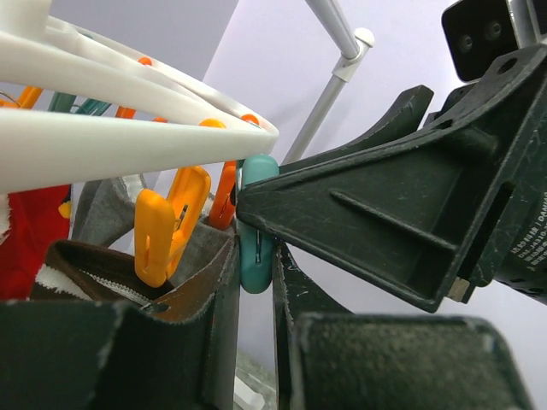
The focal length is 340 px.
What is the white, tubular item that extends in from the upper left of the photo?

It appears to be part of a white plastic hanging rack or hanger.

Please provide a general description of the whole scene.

A black gripper is positioned at a white plastic frame from which brightly coloured clips hang. Several pieces of fabric, including red and brown ones, can be seen behind the clips. A white pole stands in the background against a pale wall.

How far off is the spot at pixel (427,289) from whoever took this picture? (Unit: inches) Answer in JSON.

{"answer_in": 4.8}

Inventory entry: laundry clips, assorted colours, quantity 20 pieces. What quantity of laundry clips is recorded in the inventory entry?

The inventory entry records a quantity of 20 pieces.

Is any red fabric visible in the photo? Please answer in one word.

Yes

